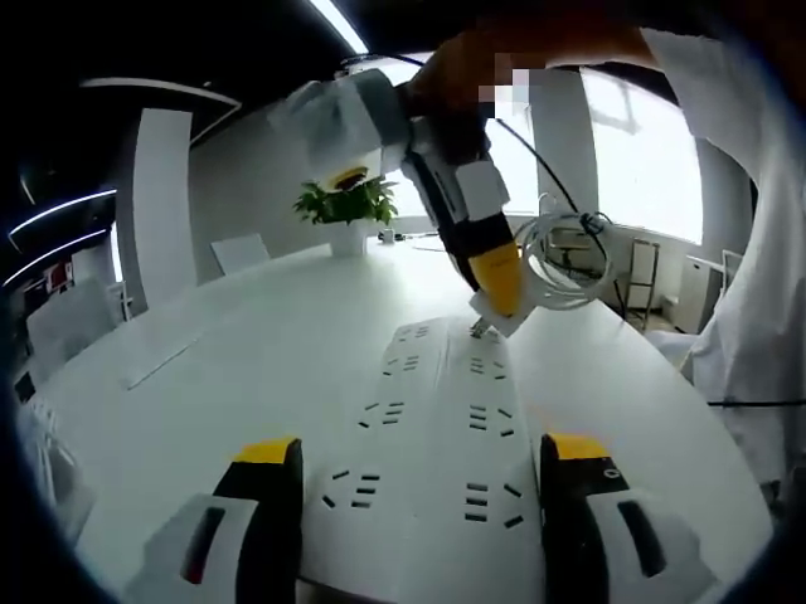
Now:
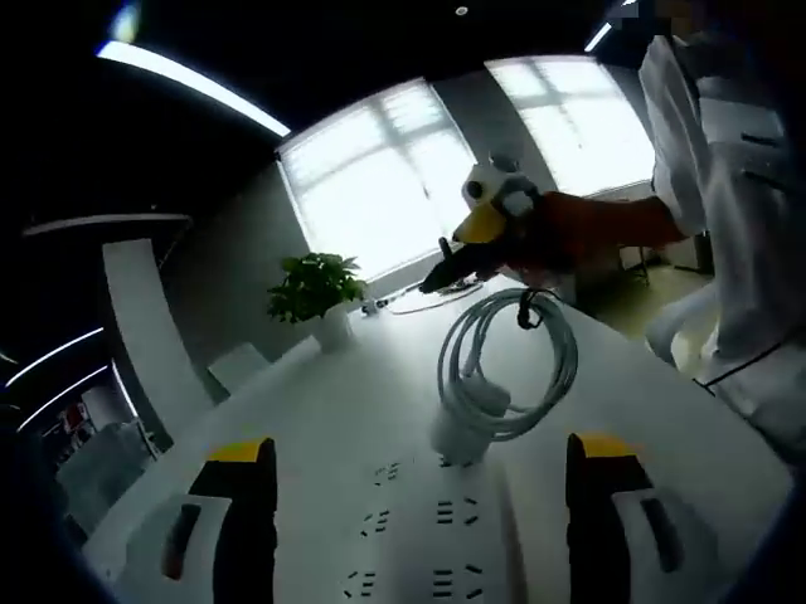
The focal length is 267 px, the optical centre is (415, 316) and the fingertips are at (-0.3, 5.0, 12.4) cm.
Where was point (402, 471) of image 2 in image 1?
[420, 364]
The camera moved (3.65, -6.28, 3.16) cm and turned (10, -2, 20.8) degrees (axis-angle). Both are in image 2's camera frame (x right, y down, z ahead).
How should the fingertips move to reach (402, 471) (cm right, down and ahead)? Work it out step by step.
Same point in image 1: (420, 364)
Lens distortion: too large to triangulate
Depth by eye: about 16.8 cm
Right of the camera: about -0.9 cm
Down from the camera: about 11.1 cm
From the fingertips = (right, down, depth) - fingertips = (-0.9, 11.1, 16.8) - (-0.3, 5.0, 12.4) = (-0.6, 6.1, 4.4) cm
Is that point where the fingertips would close? no
